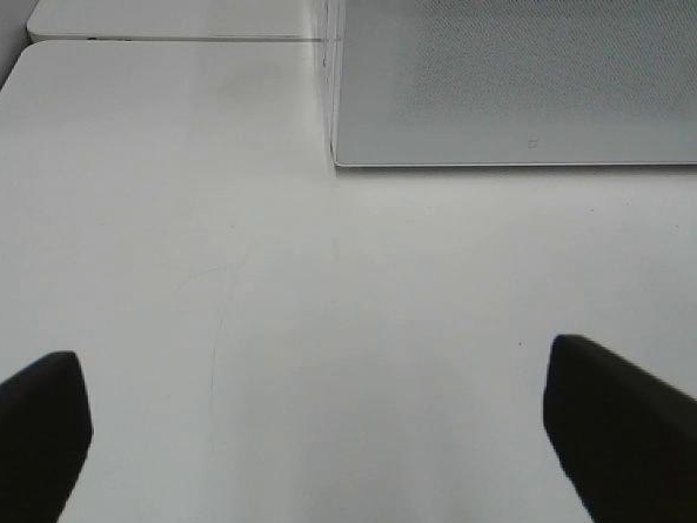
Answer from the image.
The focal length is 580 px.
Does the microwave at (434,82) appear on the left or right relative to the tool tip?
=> Right for the microwave at (434,82).
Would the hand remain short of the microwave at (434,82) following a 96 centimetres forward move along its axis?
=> no
